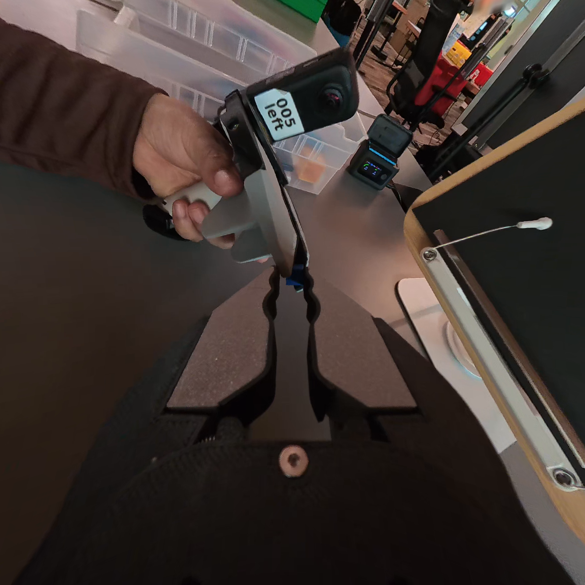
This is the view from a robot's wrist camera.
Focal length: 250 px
Question: For this image, determine the depth of pixel (249, 139). A rough figure will do.
Answer: 6 inches

Question: For this image, determine the depth of pixel (306, 100). A rough figure will do.
Answer: 8 inches

Question: For this image, determine the depth of pixel (571, 403). A rough figure will do.
Answer: 7 inches

